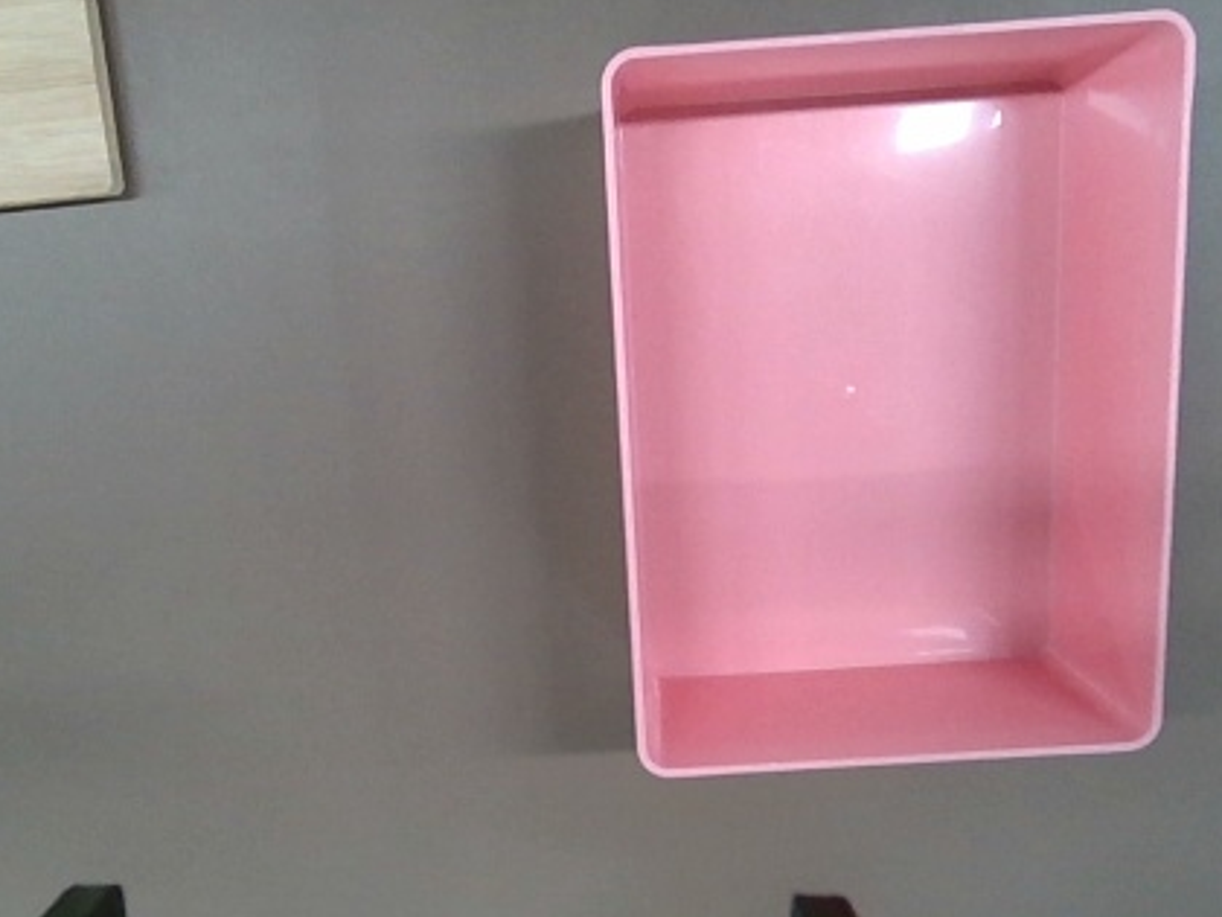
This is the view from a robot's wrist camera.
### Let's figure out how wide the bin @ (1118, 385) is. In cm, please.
25.9 centimetres.

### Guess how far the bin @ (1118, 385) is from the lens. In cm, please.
52.9 centimetres.

